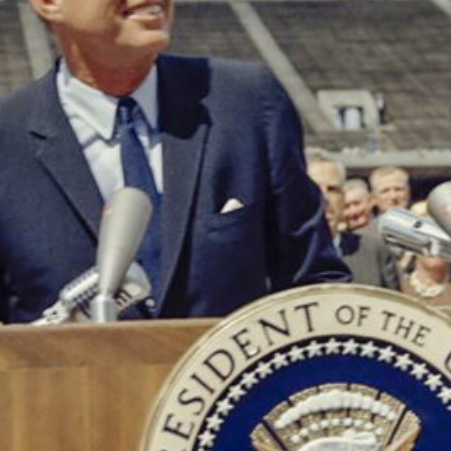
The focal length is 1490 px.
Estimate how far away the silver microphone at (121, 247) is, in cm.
168.2
